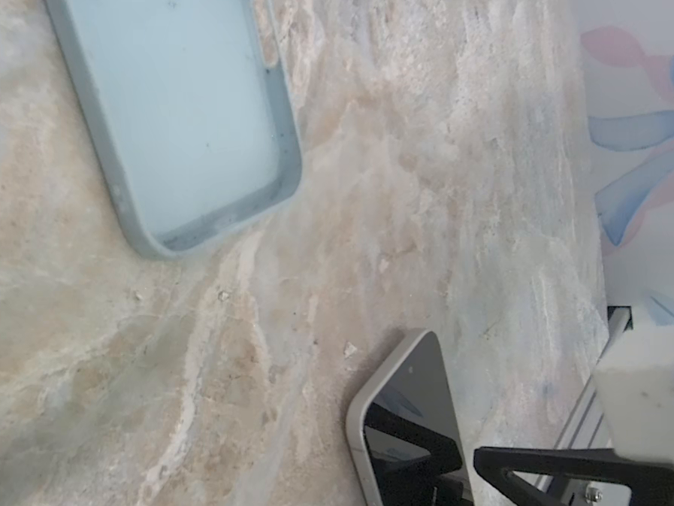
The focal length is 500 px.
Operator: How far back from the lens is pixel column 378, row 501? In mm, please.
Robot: 219 mm
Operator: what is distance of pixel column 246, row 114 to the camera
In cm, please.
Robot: 17.3 cm
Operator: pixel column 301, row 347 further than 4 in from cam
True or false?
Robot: true
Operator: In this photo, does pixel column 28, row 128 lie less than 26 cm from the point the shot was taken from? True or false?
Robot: true
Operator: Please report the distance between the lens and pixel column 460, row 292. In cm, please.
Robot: 30.8 cm
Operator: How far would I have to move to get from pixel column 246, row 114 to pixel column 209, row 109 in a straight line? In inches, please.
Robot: 0.6 in
